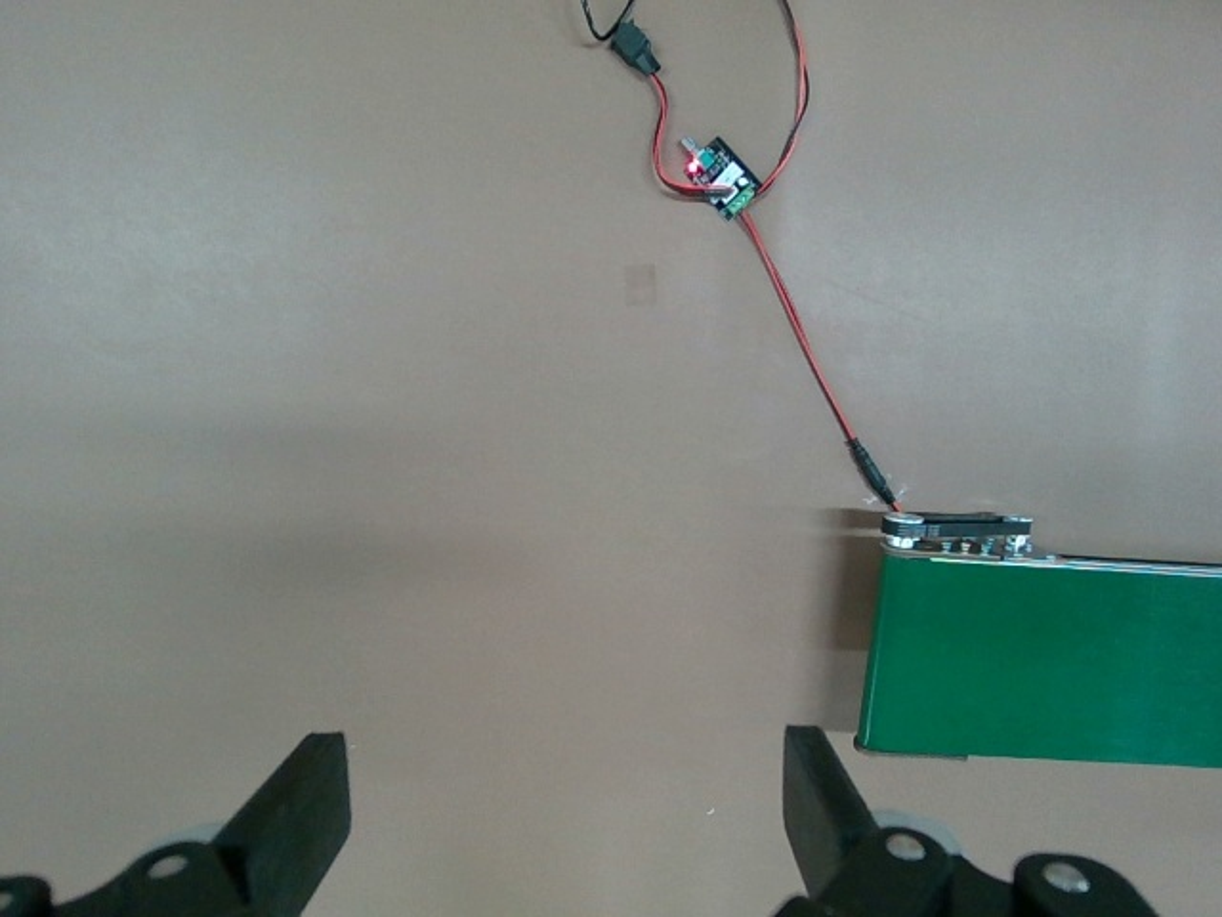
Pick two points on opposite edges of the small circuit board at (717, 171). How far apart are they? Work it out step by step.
True span: about 6.5 cm
Edge pixels: (687, 138), (747, 205)
Span in the image = sqrt((747 - 687)^2 + (205 - 138)^2) = 90 px
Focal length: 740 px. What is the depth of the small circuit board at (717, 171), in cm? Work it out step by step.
Distance from the camera = focal length * true span / span in the image = 740 * 6.5 / 90 = 53.4 cm
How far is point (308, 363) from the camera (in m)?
0.55
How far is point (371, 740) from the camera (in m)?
0.61
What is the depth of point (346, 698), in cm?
59.9
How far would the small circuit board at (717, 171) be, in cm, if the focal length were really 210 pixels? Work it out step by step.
Distance from the camera = focal length * true span / span in the image = 210 * 6.5 / 90 = 15.2 cm
